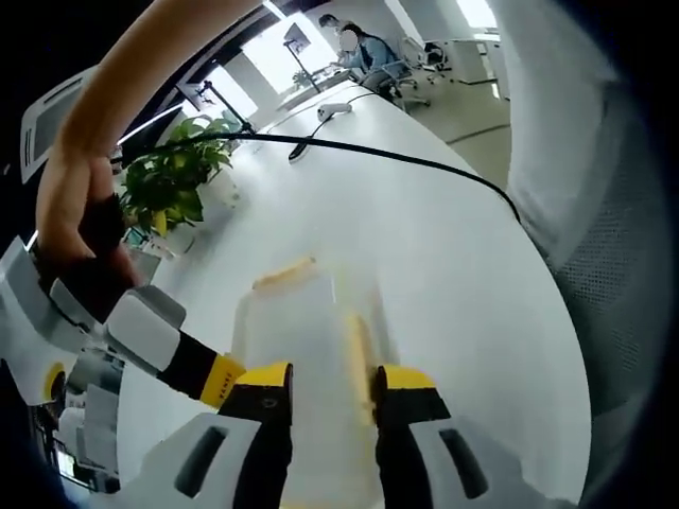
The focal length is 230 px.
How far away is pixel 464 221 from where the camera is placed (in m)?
0.21

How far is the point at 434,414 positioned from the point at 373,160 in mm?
377

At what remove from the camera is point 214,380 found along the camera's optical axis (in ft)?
0.25

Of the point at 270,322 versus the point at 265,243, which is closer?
the point at 270,322

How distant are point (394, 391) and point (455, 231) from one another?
181 mm

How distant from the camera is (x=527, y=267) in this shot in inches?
5.68

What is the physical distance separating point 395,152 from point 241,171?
759 mm

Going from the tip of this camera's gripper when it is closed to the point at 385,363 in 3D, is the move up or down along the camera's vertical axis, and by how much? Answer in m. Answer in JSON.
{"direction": "down", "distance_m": 0.034}

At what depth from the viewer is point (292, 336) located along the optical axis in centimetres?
23.5

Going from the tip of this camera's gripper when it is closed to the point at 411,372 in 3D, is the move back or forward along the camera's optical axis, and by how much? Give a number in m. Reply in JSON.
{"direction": "back", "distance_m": 0.032}

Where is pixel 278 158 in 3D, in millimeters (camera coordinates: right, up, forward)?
(-183, 337, 655)

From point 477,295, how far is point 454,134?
191.3 centimetres

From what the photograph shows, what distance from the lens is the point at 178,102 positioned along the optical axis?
344.1cm

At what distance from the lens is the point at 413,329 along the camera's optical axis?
0.18 meters

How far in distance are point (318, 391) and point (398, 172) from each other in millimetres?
301

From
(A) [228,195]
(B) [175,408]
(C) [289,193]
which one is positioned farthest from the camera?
(A) [228,195]

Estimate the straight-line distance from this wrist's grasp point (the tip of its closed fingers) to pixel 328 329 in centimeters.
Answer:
9.7

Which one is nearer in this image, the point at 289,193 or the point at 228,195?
the point at 289,193

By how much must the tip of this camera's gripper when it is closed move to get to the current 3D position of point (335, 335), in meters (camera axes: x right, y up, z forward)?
(0.003, -0.020, 0.087)

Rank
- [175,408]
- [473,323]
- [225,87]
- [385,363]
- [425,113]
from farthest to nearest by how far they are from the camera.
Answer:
[225,87], [425,113], [175,408], [385,363], [473,323]

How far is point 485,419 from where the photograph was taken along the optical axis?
0.10m

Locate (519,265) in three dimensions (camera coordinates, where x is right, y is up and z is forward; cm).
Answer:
(16.4, -0.2, 15.1)

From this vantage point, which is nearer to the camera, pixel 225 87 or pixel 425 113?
pixel 425 113

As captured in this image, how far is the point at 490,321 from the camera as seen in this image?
0.470 ft

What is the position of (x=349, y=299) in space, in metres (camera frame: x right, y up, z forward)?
(0.015, -0.037, 0.227)

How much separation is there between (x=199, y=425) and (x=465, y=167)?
0.34m

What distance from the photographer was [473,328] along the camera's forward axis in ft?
0.49
